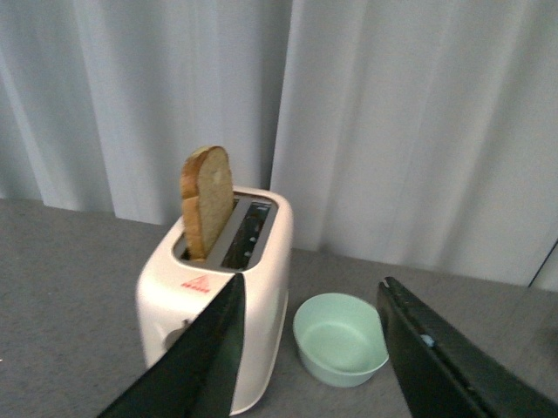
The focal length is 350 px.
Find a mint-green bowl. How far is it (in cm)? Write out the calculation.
Pixel: (336, 326)
Edges: (328, 293), (352, 386)
Size in pixels = √((352 − 328)² + (386 − 293)²) = 96 px
Physical size ≈ 12.0 cm
Depth = focal length × physical size / size in pixels = 350 × 12.0 / 96 = 43.8 cm
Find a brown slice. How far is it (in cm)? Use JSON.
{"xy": [206, 178], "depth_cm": 34.0}
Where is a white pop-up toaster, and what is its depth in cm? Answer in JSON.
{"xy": [177, 287], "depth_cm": 28.5}
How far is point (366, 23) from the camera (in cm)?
44.0
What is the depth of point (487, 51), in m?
0.436
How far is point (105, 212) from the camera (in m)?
0.691
